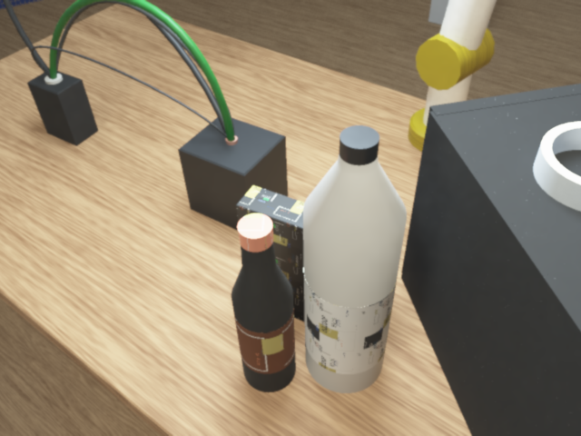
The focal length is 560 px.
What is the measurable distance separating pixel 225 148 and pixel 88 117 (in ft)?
1.128

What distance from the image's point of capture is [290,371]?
0.609 meters

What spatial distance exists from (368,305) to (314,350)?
4.23 inches

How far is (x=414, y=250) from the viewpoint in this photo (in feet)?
2.161

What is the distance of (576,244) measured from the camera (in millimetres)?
422

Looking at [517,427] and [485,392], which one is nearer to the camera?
[517,427]

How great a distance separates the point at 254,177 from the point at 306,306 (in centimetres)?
23.3

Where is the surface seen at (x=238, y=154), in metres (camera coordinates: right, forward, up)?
(-0.069, 0.734, 0.083)

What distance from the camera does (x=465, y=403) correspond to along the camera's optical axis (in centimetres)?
58.0

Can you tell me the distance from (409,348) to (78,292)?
0.425m

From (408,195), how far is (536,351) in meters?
0.432

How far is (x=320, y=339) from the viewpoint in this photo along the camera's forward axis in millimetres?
558

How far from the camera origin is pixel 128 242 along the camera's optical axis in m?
0.785

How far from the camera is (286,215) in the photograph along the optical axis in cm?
58.0

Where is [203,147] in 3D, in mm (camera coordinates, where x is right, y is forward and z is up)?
(-117, 748, 95)

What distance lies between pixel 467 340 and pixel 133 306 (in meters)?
0.402

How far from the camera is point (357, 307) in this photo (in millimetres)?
504

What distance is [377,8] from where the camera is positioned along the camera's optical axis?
2.694 metres

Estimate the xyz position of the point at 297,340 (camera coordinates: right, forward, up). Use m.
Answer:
(0.008, 0.663, -0.145)
